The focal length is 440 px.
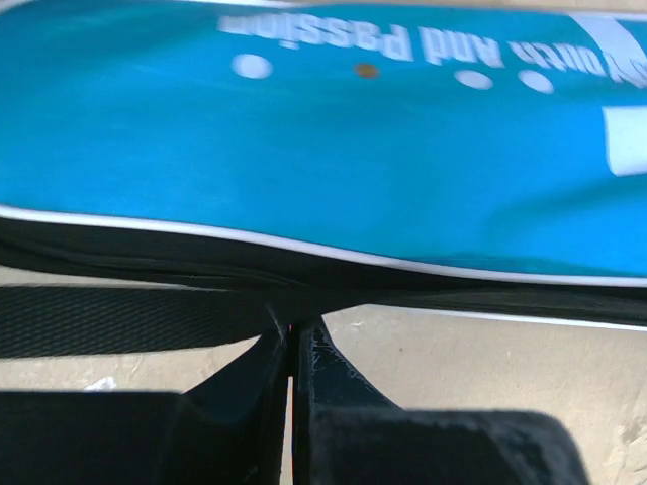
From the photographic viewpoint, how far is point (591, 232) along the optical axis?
18.3 centimetres

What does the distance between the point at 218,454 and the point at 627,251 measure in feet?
0.649

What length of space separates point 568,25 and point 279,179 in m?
0.171

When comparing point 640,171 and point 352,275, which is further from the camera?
point 640,171

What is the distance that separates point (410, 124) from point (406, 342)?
115mm

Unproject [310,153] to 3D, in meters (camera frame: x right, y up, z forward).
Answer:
(-0.005, 0.036, 0.176)

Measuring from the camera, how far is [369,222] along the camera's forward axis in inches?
6.77

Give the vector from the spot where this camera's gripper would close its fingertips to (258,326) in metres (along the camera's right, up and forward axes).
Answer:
(-0.020, -0.009, 0.034)

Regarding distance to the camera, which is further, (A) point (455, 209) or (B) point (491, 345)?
(B) point (491, 345)

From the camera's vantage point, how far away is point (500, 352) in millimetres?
250

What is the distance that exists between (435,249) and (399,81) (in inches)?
3.01

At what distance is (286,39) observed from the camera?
18.6cm

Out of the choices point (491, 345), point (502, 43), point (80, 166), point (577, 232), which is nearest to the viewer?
point (80, 166)

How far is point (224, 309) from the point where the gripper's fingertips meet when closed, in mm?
45

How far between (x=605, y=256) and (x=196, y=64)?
7.38 inches

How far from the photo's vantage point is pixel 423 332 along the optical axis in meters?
0.236

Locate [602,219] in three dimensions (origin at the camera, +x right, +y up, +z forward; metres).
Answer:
(0.120, 0.010, 0.186)

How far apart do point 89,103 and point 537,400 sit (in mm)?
285

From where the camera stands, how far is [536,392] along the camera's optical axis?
0.859 ft

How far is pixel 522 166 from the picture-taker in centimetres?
18.7

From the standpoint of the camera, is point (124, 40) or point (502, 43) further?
point (502, 43)

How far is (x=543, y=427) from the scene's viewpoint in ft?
0.107

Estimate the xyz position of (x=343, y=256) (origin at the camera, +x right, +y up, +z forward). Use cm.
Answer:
(0.8, -0.5, 16.8)

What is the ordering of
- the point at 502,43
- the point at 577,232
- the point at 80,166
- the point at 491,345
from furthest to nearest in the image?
the point at 491,345
the point at 502,43
the point at 577,232
the point at 80,166

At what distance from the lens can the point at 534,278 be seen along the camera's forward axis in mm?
175

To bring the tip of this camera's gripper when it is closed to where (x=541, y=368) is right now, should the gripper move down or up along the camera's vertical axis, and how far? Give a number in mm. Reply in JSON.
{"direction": "down", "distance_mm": 50}

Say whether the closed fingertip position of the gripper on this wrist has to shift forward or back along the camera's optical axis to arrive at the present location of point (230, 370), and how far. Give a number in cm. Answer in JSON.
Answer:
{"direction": "back", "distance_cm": 5.6}
